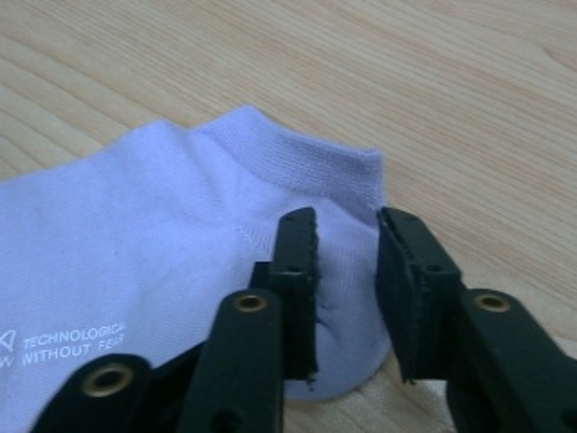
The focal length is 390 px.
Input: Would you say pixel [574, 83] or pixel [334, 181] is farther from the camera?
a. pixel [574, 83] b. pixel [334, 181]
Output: a
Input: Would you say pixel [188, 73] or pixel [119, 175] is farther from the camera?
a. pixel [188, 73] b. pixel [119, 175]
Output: a
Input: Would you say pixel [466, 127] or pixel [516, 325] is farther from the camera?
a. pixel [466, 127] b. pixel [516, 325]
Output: a
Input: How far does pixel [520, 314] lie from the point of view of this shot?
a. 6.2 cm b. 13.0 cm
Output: a
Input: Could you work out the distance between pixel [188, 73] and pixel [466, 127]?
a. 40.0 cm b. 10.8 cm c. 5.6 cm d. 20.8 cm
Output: b
